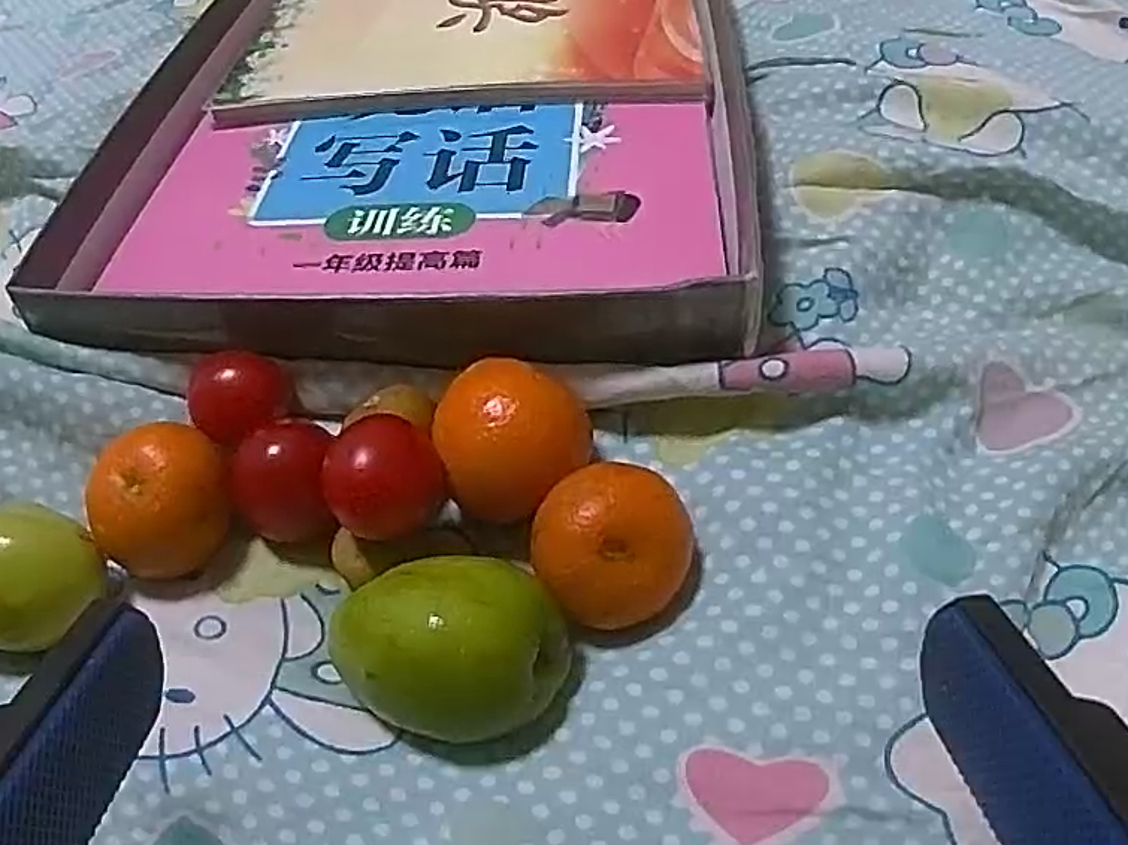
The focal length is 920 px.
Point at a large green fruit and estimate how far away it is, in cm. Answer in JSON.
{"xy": [453, 647], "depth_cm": 18.0}
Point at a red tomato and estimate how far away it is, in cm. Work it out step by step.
Location: (387, 484)
Edge pixels: (353, 421), (409, 533)
Span in the image = sqrt((409 - 353)^2 + (533 - 421)^2) = 125 px
Real span: about 2.9 cm
Distance from the camera = focal length * real span / span in the image = 920 * 2.9 / 125 = 21.3 cm
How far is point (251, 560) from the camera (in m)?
0.226
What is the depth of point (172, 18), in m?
0.434
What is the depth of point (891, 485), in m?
0.221
